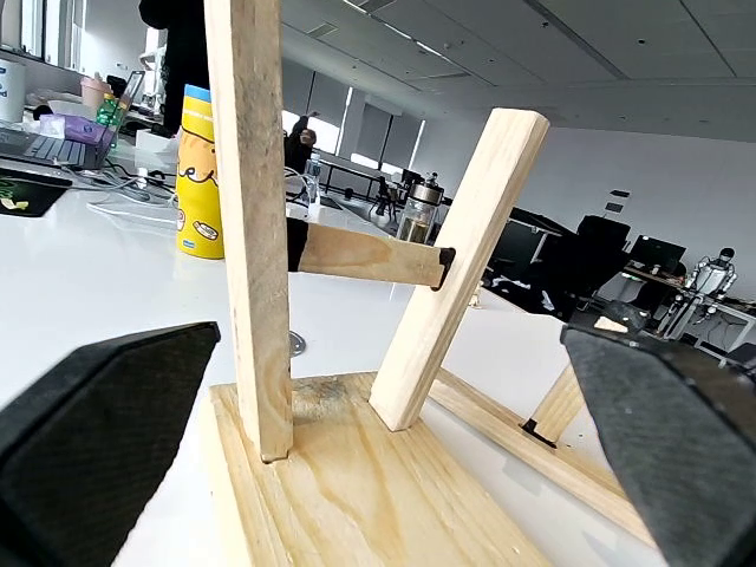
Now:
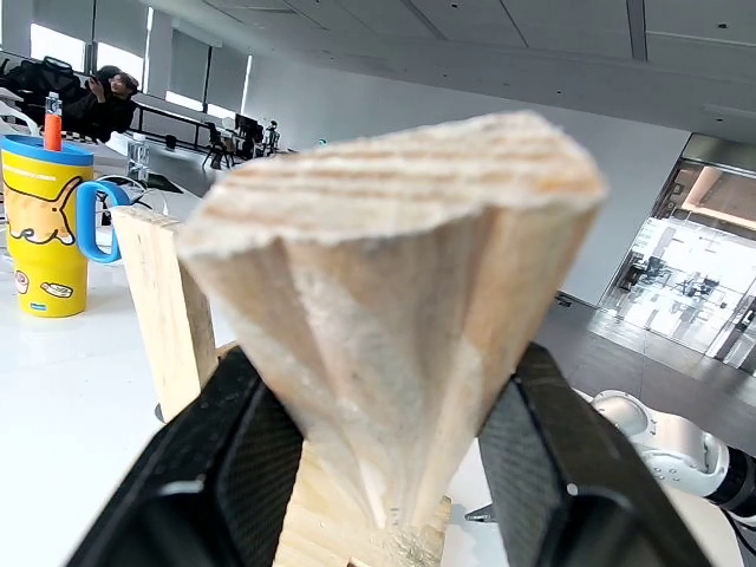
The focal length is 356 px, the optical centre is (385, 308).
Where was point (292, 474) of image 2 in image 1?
on the gripper
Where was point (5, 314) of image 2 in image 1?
[163, 247]
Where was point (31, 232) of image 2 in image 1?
[192, 170]
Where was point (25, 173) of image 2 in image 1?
[195, 114]
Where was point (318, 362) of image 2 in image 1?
moved
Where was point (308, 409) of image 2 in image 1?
moved
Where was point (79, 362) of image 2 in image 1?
[200, 286]
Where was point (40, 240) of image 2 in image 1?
[199, 179]
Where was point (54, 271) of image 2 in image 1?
[206, 211]
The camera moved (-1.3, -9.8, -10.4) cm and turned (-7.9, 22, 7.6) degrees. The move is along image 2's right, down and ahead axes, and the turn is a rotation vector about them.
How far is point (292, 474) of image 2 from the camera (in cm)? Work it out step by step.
Match in image 1: it moves with the camera, so can't triangulate
Depth by eye ≈ 7.7 cm
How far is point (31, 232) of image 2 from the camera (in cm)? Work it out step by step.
Match in image 1: (192, 170)
Lens distortion: small
Corrected for the turn = (192, 170) rotated by (7.9, -22, -7.6) degrees = (-111, 89)
Parallax in y = 89 − 232 = -143 px
Pixels from centre = 89 − 308 = -219 px
Depth = (focal length × move down − pixels from centre × move ahead) / parallax = (356 × (-9.8) − (-219) × (-10.4)) / (-143) = (-3488.8 − 2277.6) / (-143) = -5766.4 / (-143) = 40.3 cm
